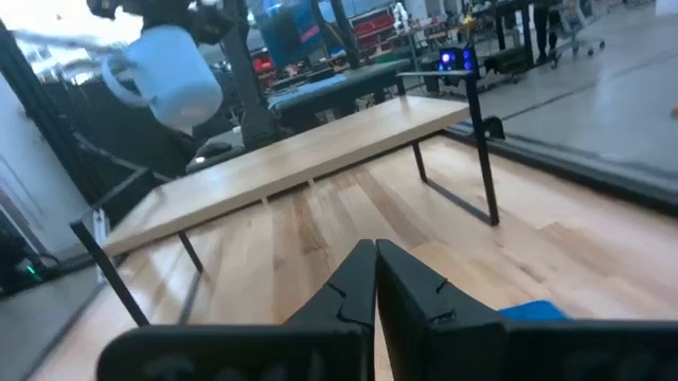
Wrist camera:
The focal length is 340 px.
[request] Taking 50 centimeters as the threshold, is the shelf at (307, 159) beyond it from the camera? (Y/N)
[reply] N.
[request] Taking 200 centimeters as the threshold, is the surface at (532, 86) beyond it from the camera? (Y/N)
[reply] Y.
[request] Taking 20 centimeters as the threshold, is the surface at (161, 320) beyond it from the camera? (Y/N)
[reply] Y.
